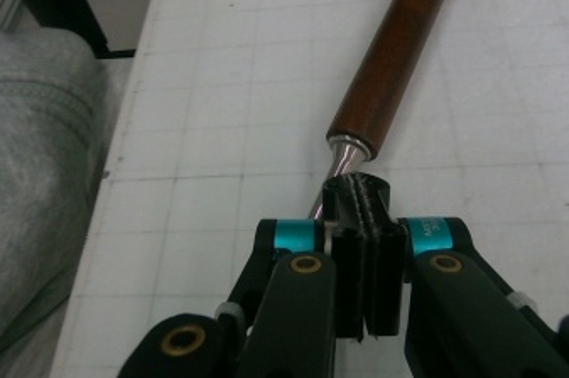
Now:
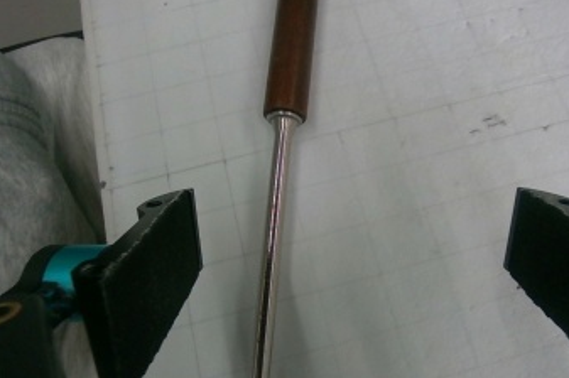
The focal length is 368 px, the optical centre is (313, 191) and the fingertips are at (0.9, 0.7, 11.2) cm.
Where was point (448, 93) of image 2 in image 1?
[541, 149]
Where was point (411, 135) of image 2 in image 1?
[480, 193]
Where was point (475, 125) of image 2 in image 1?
out of view
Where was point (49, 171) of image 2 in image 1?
[62, 170]
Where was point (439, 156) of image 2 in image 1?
[516, 227]
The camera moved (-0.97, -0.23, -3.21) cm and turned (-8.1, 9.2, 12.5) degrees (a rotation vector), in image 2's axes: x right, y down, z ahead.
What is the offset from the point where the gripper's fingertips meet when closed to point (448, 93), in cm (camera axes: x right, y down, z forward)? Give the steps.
Match in image 1: (541, 149)
Lens distortion: small
Corrected for the turn = (541, 149) rotated by (8.1, -9.2, -12.5) degrees = (454, 60)
Parallax in y = 60 − 93 = -33 px
Pixels from centre = 60 − 191 = -131 px
Depth = (focal length × move down − pixels from centre × move ahead) ÷ parallax = (368 × (-0.23) − (-131) × (-3.21)) ÷ (-33) = (-84.64 − 420.51) ÷ (-33) = -505.15 ÷ (-33) = 15.3 cm
Right of the camera = (x − centre x) × depth ÷ focal length = (448 − 313) × 15.3 ÷ 368 = 5.6 cm
Down from the camera = (y − centre y) × depth ÷ focal length = (93 − 191) × 15.3 ÷ 368 = -4.1 cm
Offset = (right, down, depth) − fingertips = (5.6, -4.1, 15.3) − (0.9, 0.7, 11.2) = (4.7, -4.8, 4.1) cm
Between the fingers? no
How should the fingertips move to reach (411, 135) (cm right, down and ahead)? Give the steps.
Match in image 1: (480, 193)
Lens distortion: small
Corrected for the turn = (480, 193) rotated by (8.1, -9.2, -12.5) degrees = (407, 114)
Parallax in y = 114 − 135 = -21 px
Pixels from centre = 114 − 191 = -77 px
Depth = (focal length × move down − pixels from centre × move ahead) ÷ parallax = (368 × (-0.23) − (-77) × (-3.21)) ÷ (-21) = (-84.64 − 247.17) ÷ (-21) = -331.81 ÷ (-21) = 15.8 cm
Right of the camera = (x − centre x) × depth ÷ focal length = (411 − 313) × 15.8 ÷ 368 = 4.2 cm
Down from the camera = (y − centre y) × depth ÷ focal length = (135 − 191) × 15.8 ÷ 368 = -2.4 cm
Offset = (right, down, depth) − fingertips = (4.2, -2.4, 15.8) − (0.9, 0.7, 11.2) = (3.3, -3.1, 4.6) cm
Between the fingers? no
